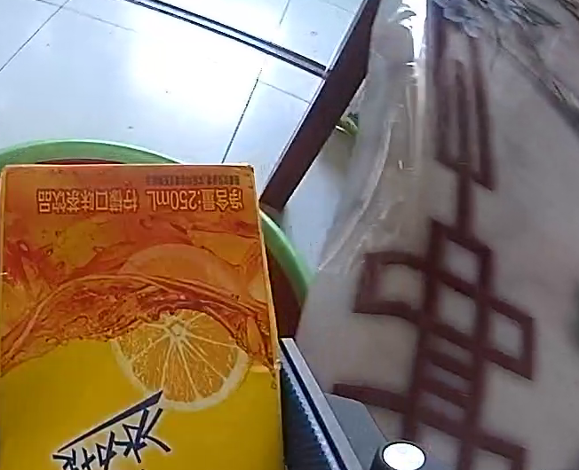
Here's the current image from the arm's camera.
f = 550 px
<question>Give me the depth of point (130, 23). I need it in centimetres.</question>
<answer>141.0 cm</answer>
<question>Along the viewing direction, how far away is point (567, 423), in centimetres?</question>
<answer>24.7 cm</answer>
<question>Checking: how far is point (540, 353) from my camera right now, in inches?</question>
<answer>10.3 in</answer>
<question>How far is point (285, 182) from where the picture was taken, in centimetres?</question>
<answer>117.2 cm</answer>
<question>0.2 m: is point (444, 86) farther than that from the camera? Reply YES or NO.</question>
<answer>YES</answer>
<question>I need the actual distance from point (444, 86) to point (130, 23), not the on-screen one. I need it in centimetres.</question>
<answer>128.4 cm</answer>
